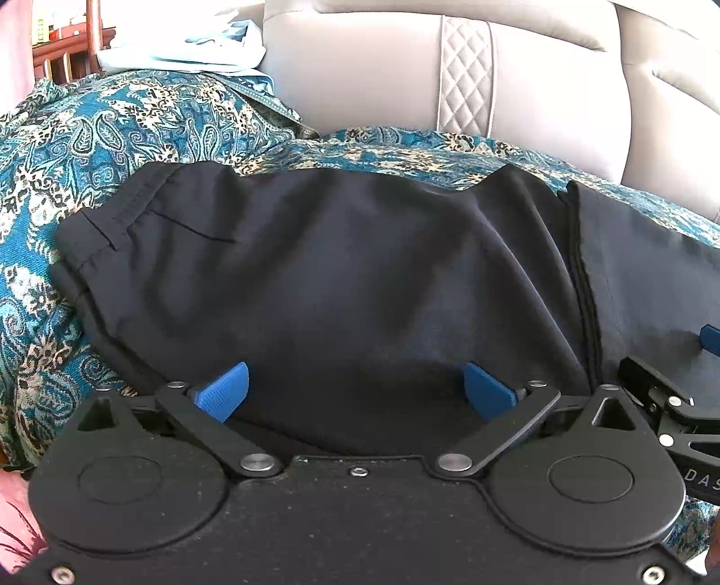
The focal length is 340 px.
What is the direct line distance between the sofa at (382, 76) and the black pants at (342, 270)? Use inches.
The estimated distance from the black pants at (342, 270) to the sofa at (382, 76) is 16.3 inches.
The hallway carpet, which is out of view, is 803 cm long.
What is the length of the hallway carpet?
The hallway carpet is 803 cm long.
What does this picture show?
A black gripper with blue finger tips is in front of a dark garment laid on a patterned cloth, with a padded cream backrest behind.
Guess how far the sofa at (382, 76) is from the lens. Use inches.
The sofa at (382, 76) is at a depth of 17.8 inches.
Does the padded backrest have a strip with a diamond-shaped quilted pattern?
Yes, it does.
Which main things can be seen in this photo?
Dark garment, patterned cloth, padded cream backrest, black grippers
